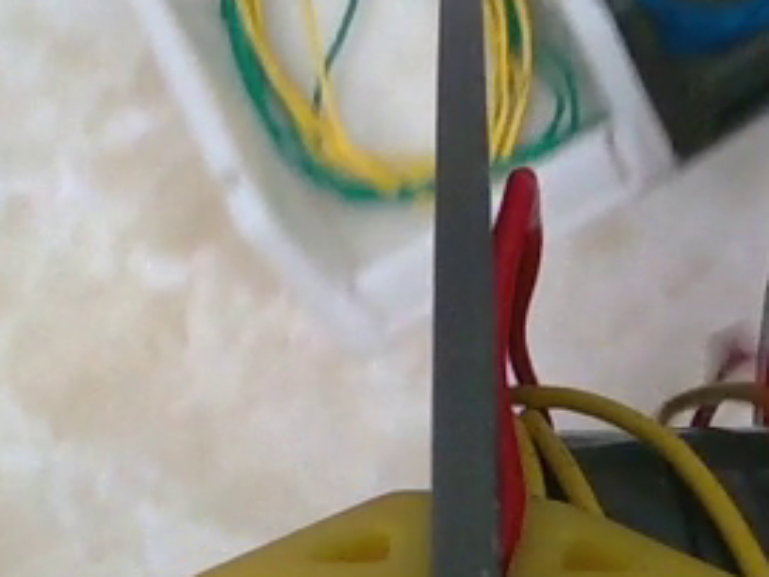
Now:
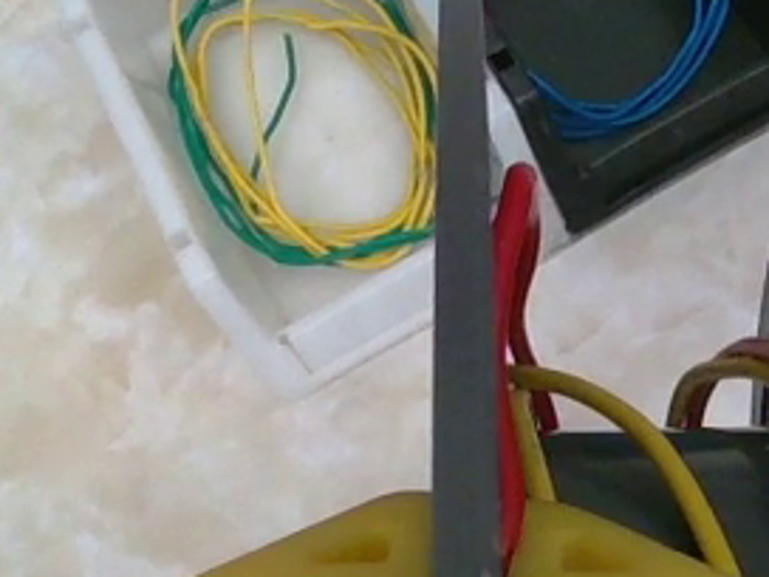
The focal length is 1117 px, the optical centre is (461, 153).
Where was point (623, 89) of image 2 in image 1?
out of view
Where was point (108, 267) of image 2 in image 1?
[162, 211]
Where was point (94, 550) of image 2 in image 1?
[157, 518]
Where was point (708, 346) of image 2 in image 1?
out of view
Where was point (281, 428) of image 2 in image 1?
[355, 385]
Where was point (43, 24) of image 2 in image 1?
out of view
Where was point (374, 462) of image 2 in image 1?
hidden
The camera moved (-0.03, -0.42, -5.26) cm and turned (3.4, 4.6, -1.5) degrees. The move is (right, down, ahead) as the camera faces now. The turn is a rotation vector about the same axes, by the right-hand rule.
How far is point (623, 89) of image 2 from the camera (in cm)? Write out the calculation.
Same point in image 1: out of view, so can't triangulate
Depth ≈ 44.7 cm
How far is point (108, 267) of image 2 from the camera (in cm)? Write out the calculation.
Same point in image 1: (162, 211)
Lens distortion: small
Without the rotation = (162, 211) rotated by (-3.4, -4.6, 1.5) degrees = (60, 271)
Parallax in x = 60 - 108 = -48 px
Pixels from centre = 60 - 461 = -401 px
Depth = (focal length × move right - pixels from centre × move ahead) / parallax = (1117 × (-0.03) - (-401) × (-5.26)) / (-48) = (-33.51 - 2109.26) / (-48) = -2142.77 / (-48) = 44.6 cm
